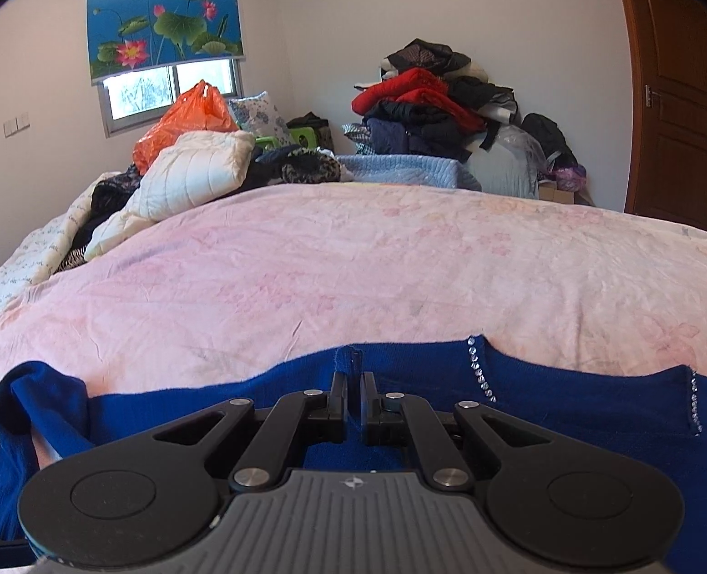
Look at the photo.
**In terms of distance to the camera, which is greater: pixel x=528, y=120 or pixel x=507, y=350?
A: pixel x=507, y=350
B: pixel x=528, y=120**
B

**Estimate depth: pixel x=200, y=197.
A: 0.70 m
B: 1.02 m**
A

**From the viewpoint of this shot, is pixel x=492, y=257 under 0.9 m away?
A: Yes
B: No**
A

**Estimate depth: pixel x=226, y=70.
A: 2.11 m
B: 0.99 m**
A

